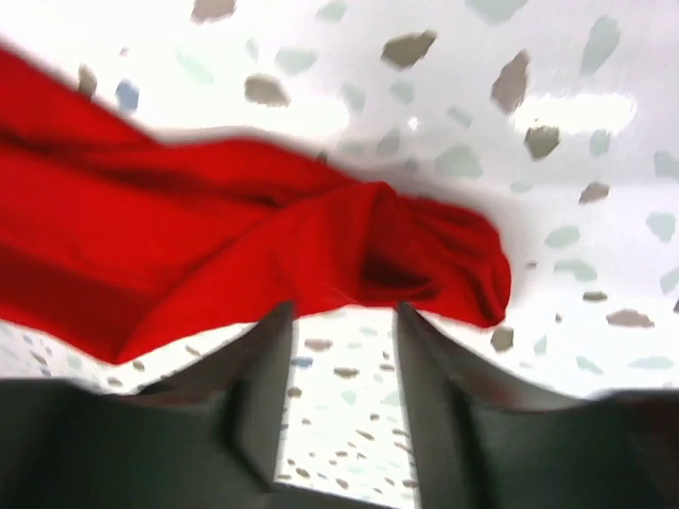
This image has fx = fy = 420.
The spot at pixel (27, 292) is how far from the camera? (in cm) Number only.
26.3

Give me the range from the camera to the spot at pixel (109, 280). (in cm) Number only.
26.1

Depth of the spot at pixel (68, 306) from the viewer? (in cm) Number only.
26.5

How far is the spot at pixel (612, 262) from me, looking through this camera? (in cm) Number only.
18.6

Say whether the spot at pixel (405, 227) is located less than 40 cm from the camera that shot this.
yes

